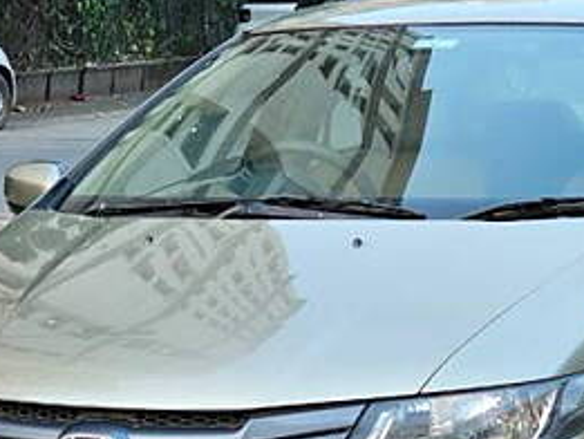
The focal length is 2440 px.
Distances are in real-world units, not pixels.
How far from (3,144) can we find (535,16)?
18.3 meters

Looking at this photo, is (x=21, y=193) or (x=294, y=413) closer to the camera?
(x=294, y=413)

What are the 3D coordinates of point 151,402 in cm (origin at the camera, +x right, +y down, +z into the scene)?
(-26, 34, 449)

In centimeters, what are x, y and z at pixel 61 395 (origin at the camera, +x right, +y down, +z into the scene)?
(-43, 33, 456)

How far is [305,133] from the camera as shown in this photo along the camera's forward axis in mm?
5823

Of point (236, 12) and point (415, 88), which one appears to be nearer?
point (415, 88)

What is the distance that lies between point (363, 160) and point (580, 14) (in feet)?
2.64

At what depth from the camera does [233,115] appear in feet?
19.8

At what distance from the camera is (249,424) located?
14.6 feet

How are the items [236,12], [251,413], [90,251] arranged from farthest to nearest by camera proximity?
[236,12] > [90,251] > [251,413]

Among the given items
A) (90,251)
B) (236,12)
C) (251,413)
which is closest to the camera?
(251,413)

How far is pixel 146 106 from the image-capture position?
6375 millimetres

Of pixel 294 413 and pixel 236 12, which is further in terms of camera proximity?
pixel 236 12

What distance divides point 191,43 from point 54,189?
98.7 feet

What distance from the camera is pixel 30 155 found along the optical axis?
74.0 feet

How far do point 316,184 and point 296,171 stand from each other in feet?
0.38

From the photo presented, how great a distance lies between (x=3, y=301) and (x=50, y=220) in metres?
0.64

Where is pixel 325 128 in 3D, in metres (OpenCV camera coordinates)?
(0.08, -0.21, 5.81)

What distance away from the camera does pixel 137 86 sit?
3430cm

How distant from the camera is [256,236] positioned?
5278 mm

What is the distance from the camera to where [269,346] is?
15.2ft

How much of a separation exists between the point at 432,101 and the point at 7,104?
21214mm

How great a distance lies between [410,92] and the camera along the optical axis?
5.86 m
